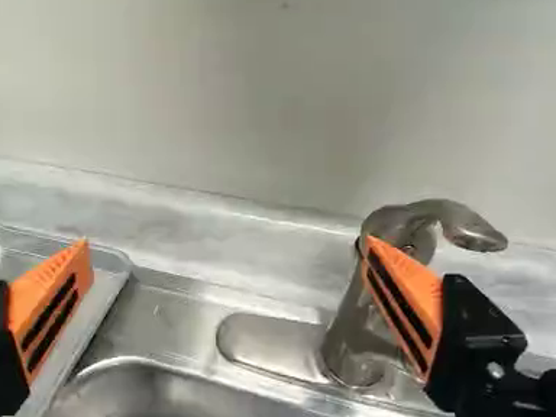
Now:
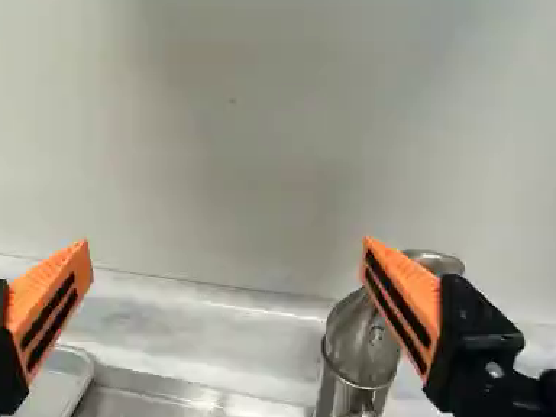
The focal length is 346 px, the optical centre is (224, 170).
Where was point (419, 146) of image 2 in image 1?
[470, 63]
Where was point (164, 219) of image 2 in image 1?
[203, 132]
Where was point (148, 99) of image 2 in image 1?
[196, 4]
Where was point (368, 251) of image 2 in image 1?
moved
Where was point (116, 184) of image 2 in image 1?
[158, 95]
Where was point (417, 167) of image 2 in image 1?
[465, 84]
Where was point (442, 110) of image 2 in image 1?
[501, 24]
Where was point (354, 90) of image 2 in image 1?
out of view
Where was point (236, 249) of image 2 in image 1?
[271, 165]
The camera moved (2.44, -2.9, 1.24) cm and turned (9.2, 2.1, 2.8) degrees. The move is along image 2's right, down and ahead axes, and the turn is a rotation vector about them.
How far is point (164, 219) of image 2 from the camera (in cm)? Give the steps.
Match in image 1: (203, 132)
Lens distortion: small
With the camera's turn undone = (203, 132) rotated by (-9.2, -2.1, -2.8) degrees = (190, 189)
Parallax in y = 189 − 219 = -30 px
Pixels from centre = 189 − 170 = 19 px
Depth = (focal length × move down − pixels from centre × move ahead) / parallax = (346 × (-2.9) − 19 × 1.24) / (-30) = (-1003.4 − 23.56) / (-30) = -1026.96 / (-30) = 34.2 cm
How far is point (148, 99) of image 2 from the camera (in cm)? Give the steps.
Match in image 1: (196, 4)
Lens distortion: small
With the camera's turn undone = (196, 4) rotated by (-9.2, -2.1, -2.8) degrees = (179, 69)
Parallax in x = 179 − 148 = 31 px
Pixels from centre = 179 − 224 = -45 px
Depth = (focal length × move right − pixels from centre × move ahead) / parallax = (346 × 2.44 − (-45) × 1.24) / 31 = (844.24 − (-55.8)) / 31 = 900.04 / 31 = 29.0 cm
